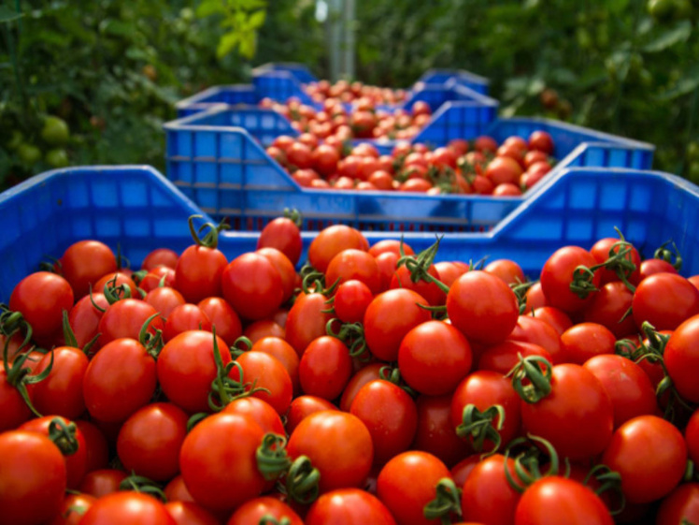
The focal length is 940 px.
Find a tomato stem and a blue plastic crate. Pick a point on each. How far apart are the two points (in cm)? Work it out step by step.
Tomato stem: pixel (444, 502), depth ≈ 43.3 cm
Blue plastic crate: pixel (265, 185), depth ≈ 77.1 cm
Gap in the image plane ≈ 20.5 cm
Depth gap = 77.1 − 43.3 = 33.8 cm
Distance = √(gap in the image plane² + depth gap²) = √(20.5² + 33.8²) = 39.5 cm
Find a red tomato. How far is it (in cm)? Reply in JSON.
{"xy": [219, 460], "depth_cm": 42.8}
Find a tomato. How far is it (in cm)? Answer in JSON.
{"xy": [561, 503], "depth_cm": 40.3}
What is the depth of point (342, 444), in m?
0.452
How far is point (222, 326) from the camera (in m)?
0.548
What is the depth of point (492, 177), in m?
0.888
